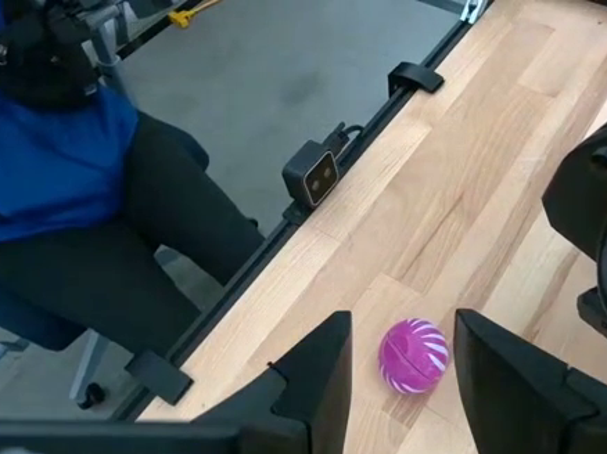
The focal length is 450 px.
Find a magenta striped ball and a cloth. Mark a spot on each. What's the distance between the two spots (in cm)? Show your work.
Magenta striped ball: pixel (413, 355), depth ≈ 32.0 cm
Cloth: pixel (15, 165), depth ≈ 65.7 cm
Offset in the image plane ≈ 58.2 cm
Depth offset = 65.7 − 32.0 = 33.7 cm
Straight-line distance = √(offset in the image plane² + depth offset²) = √(58.2² + 33.7²) = 67.3 cm
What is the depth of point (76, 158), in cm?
70.7
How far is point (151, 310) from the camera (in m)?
0.733
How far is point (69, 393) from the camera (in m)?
1.210
